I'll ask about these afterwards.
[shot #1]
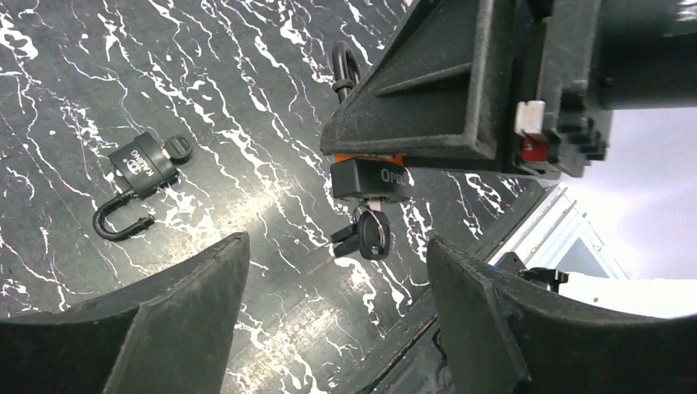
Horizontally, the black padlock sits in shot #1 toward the left.
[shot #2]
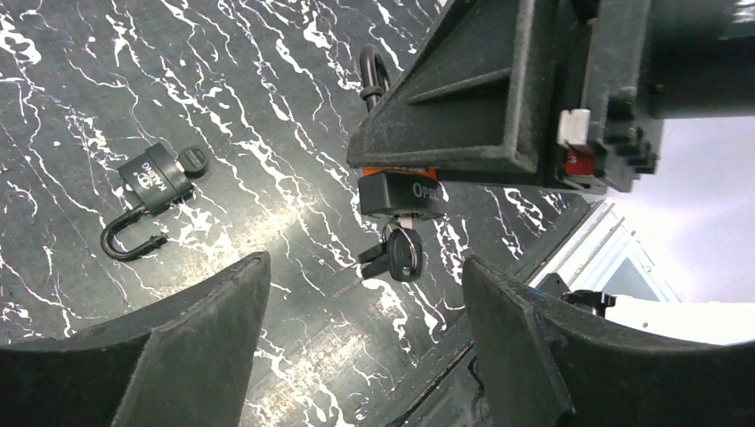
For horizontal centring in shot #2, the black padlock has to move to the right.
